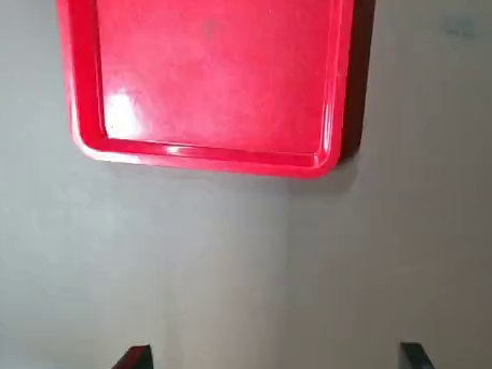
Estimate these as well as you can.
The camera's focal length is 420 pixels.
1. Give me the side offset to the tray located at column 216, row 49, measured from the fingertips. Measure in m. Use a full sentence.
With respect to the gripper tips, the lateral displacement of the tray is 0.094 m left.
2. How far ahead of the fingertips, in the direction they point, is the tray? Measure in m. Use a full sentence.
The gripper's remaining advance to be level with the tray is 0.356 m.
